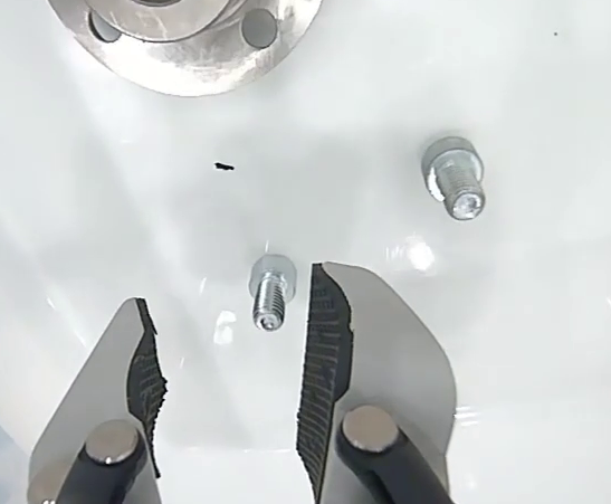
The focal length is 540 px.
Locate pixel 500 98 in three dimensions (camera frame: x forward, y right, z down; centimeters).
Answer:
(11.9, 4.0, -3.2)

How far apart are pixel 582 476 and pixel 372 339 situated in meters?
0.141

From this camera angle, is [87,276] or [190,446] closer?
[87,276]

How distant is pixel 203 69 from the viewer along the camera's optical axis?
110 mm

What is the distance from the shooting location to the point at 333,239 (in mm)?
140

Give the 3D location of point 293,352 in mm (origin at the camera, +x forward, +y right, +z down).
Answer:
(162, -6, 31)

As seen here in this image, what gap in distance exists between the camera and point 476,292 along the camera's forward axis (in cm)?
14.7

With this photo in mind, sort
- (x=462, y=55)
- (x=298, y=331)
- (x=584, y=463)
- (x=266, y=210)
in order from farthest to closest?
(x=584, y=463) → (x=298, y=331) → (x=266, y=210) → (x=462, y=55)

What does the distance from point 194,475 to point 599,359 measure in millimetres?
151

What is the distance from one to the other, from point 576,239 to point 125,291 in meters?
0.122

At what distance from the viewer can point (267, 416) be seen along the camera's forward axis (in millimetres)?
179

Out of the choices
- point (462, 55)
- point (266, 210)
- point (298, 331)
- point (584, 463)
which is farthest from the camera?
point (584, 463)

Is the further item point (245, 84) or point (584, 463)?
point (584, 463)

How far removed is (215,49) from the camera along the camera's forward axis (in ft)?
0.353

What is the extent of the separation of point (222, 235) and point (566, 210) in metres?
0.085

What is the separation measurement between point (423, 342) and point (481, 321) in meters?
0.059

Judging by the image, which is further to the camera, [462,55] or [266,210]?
[266,210]

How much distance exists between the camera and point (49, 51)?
0.383 feet

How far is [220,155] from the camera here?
0.128 meters

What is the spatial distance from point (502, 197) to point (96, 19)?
96mm

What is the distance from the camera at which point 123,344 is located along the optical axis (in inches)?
4.15

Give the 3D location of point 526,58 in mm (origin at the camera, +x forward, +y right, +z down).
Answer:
(114, 44, -39)

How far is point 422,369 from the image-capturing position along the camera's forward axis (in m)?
0.096
